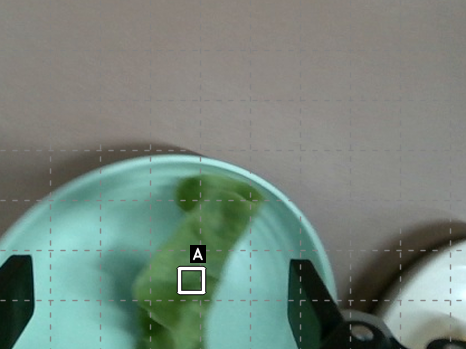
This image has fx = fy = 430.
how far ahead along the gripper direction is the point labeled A Around 5.9 centimeters
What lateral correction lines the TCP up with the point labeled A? Right by 1.2 centimeters
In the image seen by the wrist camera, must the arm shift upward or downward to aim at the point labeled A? Down
